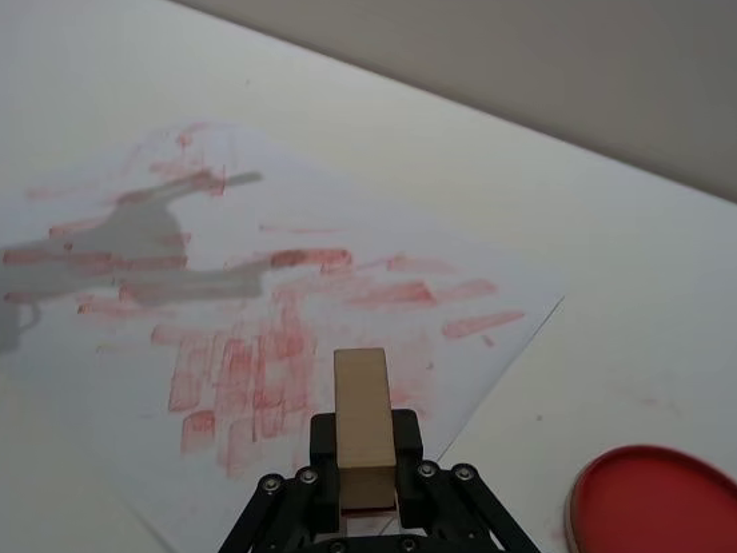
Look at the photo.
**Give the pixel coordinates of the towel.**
I can't spot any towel.

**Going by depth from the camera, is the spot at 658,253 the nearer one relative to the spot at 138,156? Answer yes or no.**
Yes

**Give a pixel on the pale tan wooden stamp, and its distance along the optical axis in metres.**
361,412, 0.158 metres

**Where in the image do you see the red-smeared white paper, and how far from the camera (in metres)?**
99,361, 0.216 metres

